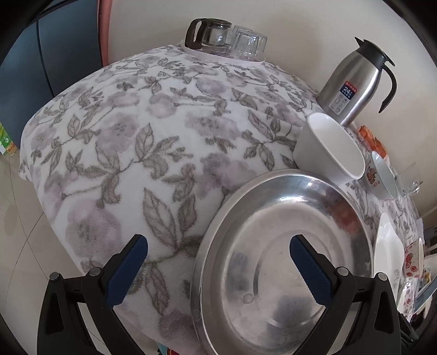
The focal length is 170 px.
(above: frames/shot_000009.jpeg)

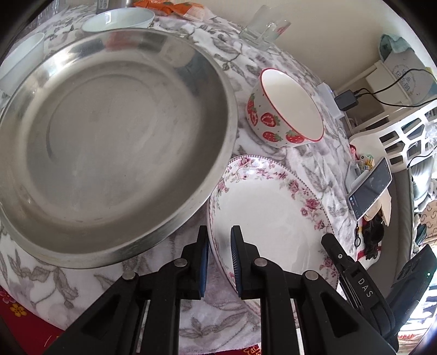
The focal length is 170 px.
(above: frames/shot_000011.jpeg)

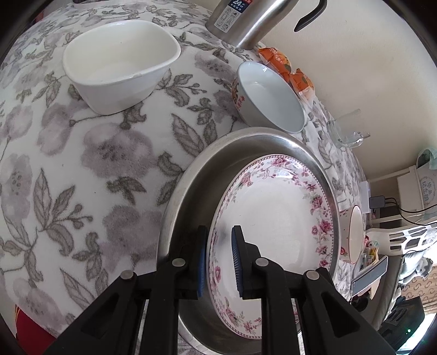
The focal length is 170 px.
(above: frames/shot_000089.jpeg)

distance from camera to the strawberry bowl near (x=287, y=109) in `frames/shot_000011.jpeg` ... 230 mm
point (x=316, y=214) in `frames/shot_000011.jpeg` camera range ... 194 mm
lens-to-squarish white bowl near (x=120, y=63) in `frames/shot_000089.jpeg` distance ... 142 mm
